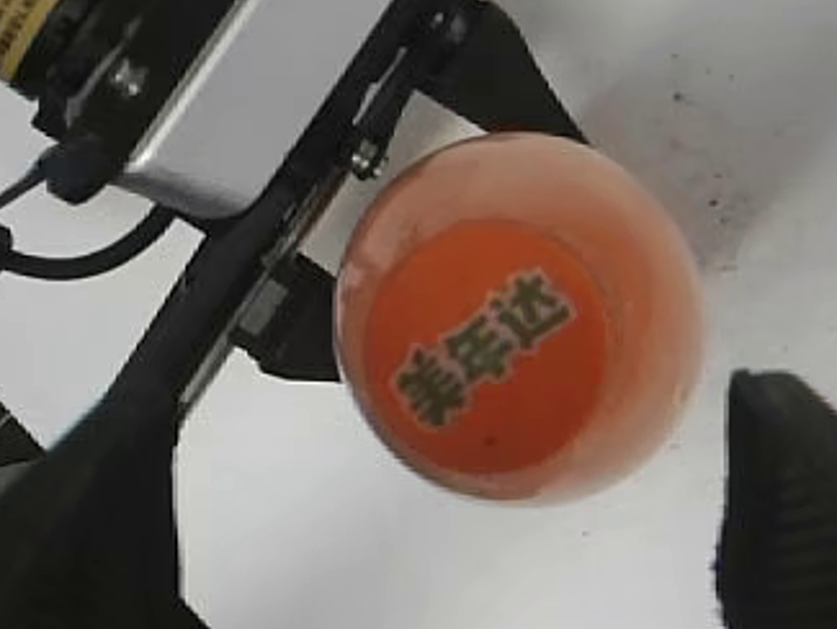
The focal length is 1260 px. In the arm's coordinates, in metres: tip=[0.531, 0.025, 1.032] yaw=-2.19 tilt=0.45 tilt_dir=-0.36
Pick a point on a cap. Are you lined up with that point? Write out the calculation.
Cap: pixel (485, 362)
Where the gripper would land: (474, 433)
Gap right in the image ≈ 0.001 m
Gap up in the image ≈ 0.008 m
Image right, in the arm's axes = (cos(yaw), sin(yaw)) = (cos(-2.19), sin(-2.19)) = (-0.580, -0.814)
Image up, in the arm's axes = (-sin(yaw), cos(yaw)) = (0.814, -0.580)
Move = gap right * image right + gap up * image up = 0.001 * (-0.580, -0.814) + 0.008 * (0.814, -0.580) = (0.006, -0.005) m
Target = tip + move = (0.531, 0.025) + (0.006, -0.005) = (0.537, 0.020) m
Length of the move = sqrt(0.006^2 + (-0.005)^2) = 0.008 m
Lined up (within 0.02 m)? 0.008 < 0.02, so yes
